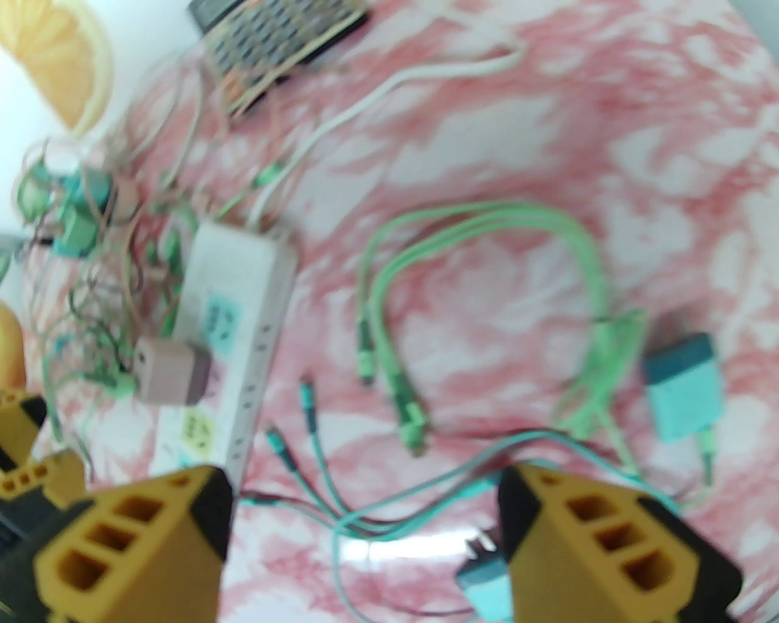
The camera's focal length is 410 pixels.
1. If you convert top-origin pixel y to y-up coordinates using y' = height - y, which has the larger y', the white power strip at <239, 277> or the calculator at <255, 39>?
the calculator
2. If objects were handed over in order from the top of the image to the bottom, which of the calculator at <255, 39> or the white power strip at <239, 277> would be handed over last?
the white power strip
